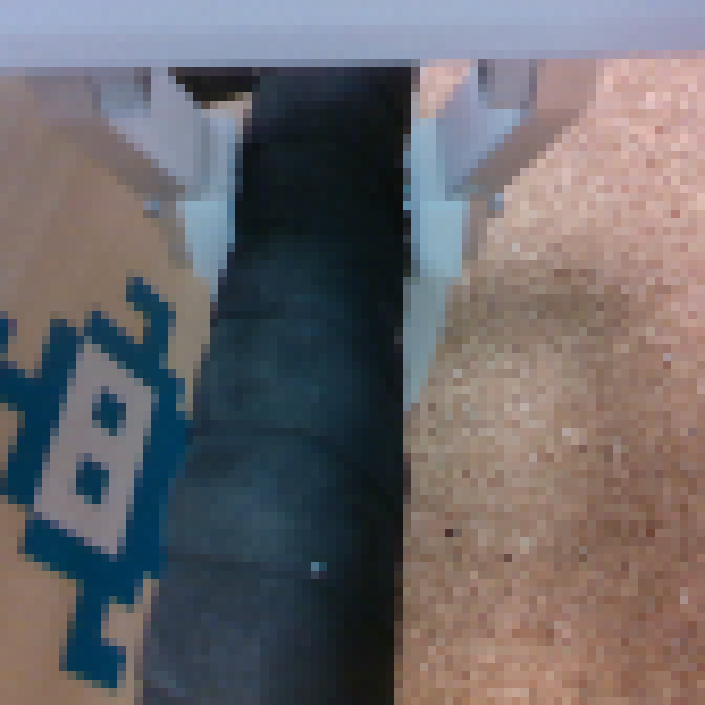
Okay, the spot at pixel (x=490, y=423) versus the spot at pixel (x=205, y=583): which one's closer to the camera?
the spot at pixel (x=205, y=583)
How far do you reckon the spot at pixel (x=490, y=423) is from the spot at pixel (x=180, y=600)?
roughly 184 mm
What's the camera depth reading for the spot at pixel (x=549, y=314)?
roughly 298 mm
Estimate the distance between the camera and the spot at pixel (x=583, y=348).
roughly 284 mm
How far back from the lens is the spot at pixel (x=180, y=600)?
roughly 113 mm
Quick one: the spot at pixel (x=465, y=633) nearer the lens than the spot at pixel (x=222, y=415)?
nope
